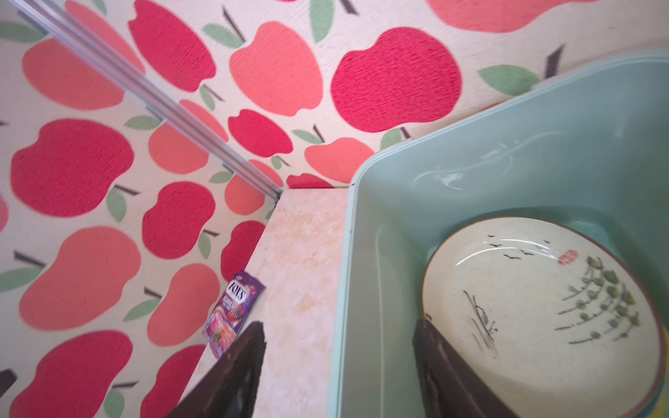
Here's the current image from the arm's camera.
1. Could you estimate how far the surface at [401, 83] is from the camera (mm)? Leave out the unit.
313
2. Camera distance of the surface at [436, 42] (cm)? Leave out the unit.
25.9
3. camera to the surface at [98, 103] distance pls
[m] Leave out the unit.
0.479
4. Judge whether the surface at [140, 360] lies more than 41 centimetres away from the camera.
Yes
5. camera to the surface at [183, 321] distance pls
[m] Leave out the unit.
0.591
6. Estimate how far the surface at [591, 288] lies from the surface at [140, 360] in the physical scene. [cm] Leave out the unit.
79.5
